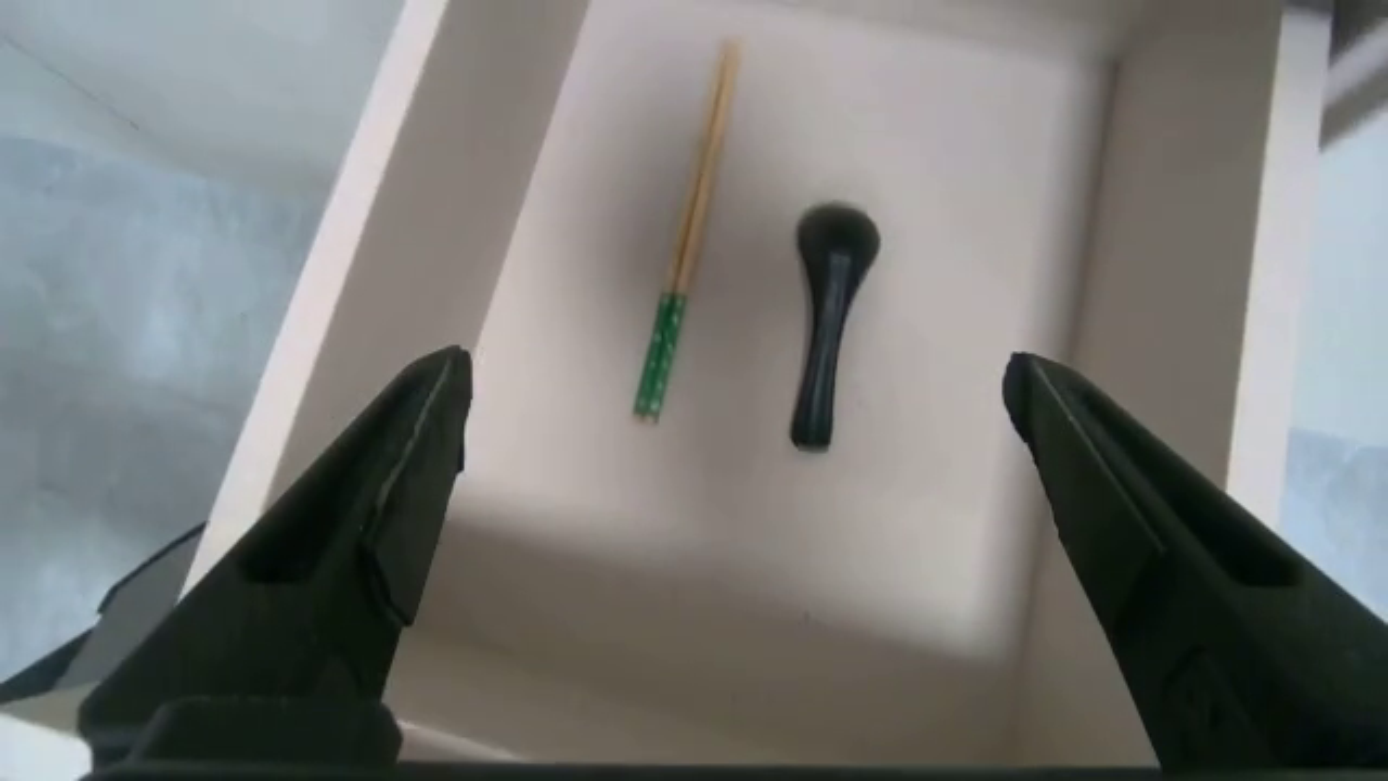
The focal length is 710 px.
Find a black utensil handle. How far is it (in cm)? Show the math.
Location: (812, 426)
Edge pixels: (809, 447), (835, 253)
Span in the image = sqrt((835 - 809)**2 + (447 - 253)**2) = 196 px
True span ~ 11.0 cm
Distance = focal length * true span / span in the image = 710 * 11.0 / 196 = 39.8 cm
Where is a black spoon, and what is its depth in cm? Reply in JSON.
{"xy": [836, 235], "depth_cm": 40.3}
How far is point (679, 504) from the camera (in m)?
0.408
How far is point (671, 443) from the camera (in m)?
0.415
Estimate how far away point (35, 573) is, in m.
0.823
